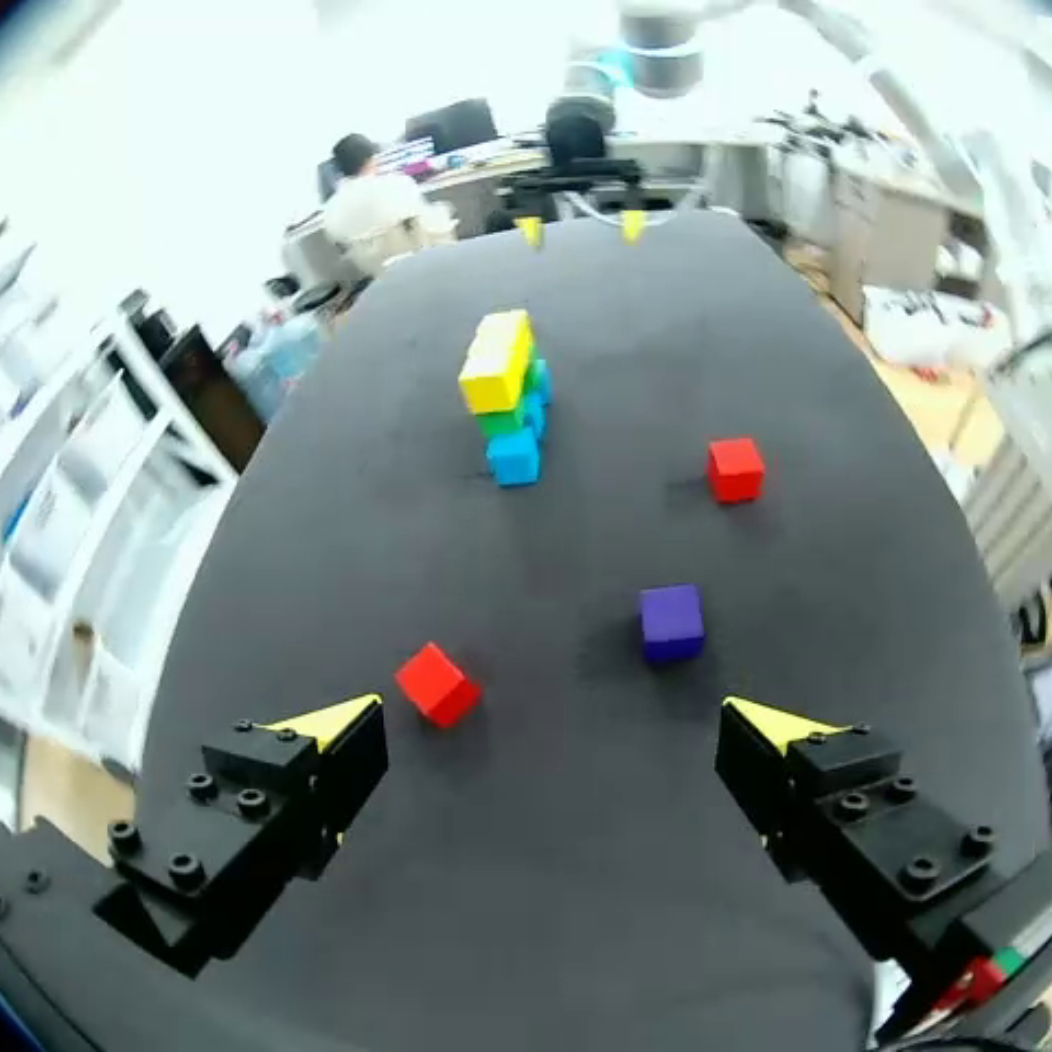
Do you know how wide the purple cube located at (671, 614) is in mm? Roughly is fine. approximately 31 mm
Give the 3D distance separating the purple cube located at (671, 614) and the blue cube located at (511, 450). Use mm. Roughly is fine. approximately 164 mm
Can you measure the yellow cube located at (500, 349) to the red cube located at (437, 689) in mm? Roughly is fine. approximately 225 mm
